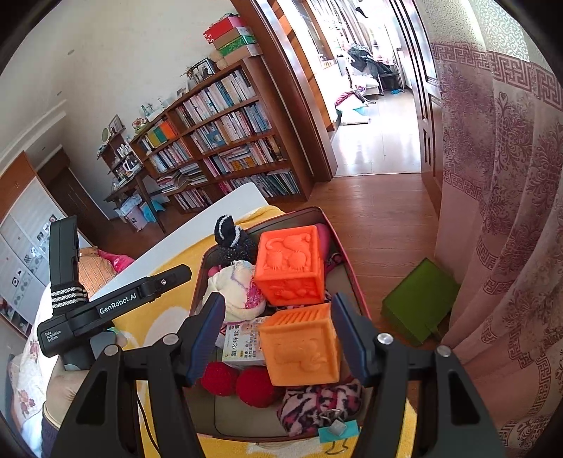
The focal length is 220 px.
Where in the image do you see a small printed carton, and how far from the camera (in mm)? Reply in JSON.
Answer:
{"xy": [242, 345], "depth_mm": 181}

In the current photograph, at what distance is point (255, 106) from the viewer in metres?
1.185

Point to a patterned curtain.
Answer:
(510,211)

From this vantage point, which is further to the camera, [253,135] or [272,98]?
[253,135]

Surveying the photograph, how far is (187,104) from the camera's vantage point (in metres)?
1.301

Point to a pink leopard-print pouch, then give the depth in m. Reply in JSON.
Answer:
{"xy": [317, 405], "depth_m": 0.120}

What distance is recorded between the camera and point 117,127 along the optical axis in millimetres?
1801

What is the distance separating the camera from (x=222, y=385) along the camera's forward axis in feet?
0.554

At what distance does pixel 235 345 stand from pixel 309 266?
10.2 cm

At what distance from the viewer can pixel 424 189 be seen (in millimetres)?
1179

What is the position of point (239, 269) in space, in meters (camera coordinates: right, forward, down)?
(-0.037, 0.207, 0.028)

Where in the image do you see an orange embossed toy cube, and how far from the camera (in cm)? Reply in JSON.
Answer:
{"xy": [300, 347], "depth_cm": 13.8}

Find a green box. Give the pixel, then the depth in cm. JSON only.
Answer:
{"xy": [418, 303], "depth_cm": 67.1}

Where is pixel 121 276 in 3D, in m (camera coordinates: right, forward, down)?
(-0.507, 0.563, 0.115)

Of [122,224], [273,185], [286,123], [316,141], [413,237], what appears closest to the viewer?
[413,237]

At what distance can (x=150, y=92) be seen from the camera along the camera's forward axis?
1.388 metres

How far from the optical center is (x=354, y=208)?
133.7 cm

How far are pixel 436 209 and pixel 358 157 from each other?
1.004 meters

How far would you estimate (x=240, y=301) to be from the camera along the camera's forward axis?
19.2 cm

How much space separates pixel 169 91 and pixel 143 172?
0.967m

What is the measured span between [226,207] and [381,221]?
3.231ft

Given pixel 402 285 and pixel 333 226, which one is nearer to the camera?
pixel 402 285
